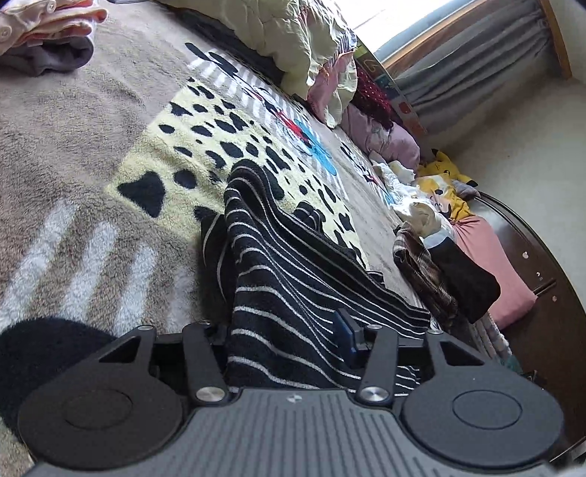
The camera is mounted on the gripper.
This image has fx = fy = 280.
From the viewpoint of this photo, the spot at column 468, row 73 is 127.5 centimetres away.
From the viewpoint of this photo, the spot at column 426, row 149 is 169.9 centimetres away.
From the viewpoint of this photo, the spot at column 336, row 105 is 105.0 centimetres away.
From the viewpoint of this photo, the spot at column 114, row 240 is 11.5 centimetres away.
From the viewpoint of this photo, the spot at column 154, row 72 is 23.8 centimetres away.
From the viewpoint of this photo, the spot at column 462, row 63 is 123.7 centimetres away.
